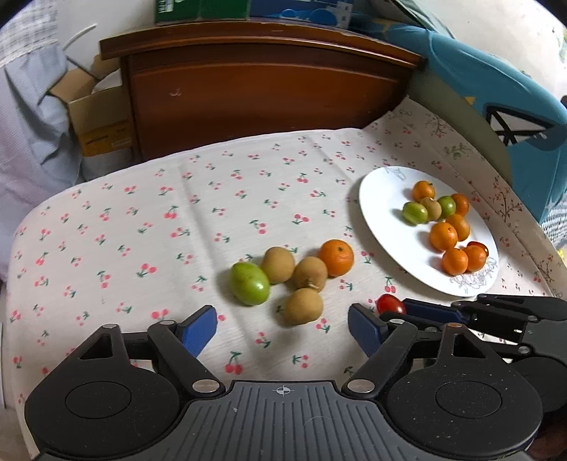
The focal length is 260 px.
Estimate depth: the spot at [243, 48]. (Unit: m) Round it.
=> 0.27 m
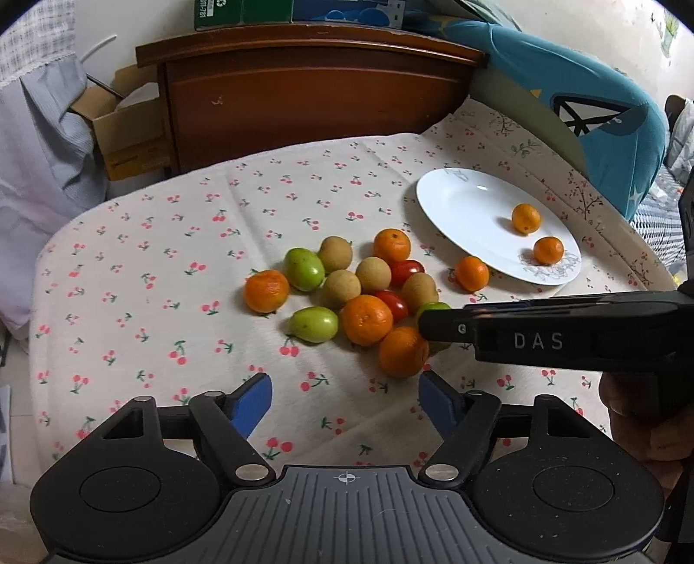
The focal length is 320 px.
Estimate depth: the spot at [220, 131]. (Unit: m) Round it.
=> 0.36 m
